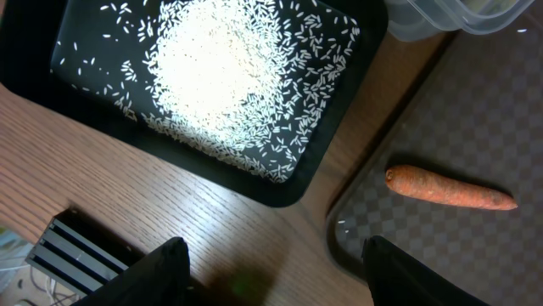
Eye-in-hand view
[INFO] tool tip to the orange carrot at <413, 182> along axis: 5.3 inches
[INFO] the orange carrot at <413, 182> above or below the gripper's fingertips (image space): above
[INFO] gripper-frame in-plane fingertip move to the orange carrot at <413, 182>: right 4.8 inches; down 2.2 inches
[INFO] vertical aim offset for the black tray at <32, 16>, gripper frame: up 2.9 inches
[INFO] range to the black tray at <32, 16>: 8.8 inches
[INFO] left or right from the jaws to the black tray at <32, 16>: left
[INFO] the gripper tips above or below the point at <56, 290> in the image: above
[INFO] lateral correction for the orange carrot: right 4.8 inches
